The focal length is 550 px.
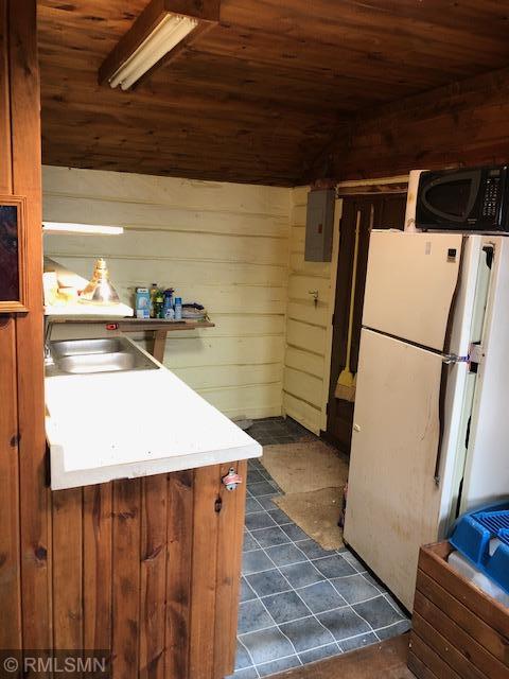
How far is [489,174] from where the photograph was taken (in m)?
2.20

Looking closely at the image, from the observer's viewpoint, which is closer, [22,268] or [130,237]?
[22,268]

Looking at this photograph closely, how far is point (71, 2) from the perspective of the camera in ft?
7.50

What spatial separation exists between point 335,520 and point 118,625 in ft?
5.69

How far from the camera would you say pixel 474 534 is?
203cm

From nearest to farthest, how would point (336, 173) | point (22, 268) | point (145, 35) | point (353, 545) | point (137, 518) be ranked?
point (22, 268), point (137, 518), point (145, 35), point (353, 545), point (336, 173)

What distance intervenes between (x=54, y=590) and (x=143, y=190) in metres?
3.13

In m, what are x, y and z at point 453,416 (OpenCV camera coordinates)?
(0.80, 0.31, 2.21)

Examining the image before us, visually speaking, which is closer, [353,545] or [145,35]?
[145,35]

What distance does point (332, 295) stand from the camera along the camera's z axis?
426cm

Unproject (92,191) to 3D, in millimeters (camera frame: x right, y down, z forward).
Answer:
(-1187, -1086, 4031)

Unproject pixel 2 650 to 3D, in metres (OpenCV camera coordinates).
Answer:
(-0.78, 0.97, 1.71)

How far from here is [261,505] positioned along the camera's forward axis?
3416 mm

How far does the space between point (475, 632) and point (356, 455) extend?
1.06 meters

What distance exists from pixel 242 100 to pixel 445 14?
56.7 inches

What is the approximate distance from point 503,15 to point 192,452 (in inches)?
82.7

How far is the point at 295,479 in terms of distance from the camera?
12.4 ft

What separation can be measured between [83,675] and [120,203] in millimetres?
3183

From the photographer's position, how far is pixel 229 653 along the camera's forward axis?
79.2 inches

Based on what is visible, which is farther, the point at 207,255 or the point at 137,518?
the point at 207,255

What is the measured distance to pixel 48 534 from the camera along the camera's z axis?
66.3 inches

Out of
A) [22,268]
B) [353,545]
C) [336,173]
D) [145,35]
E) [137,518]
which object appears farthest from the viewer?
[336,173]

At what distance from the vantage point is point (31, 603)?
170 centimetres
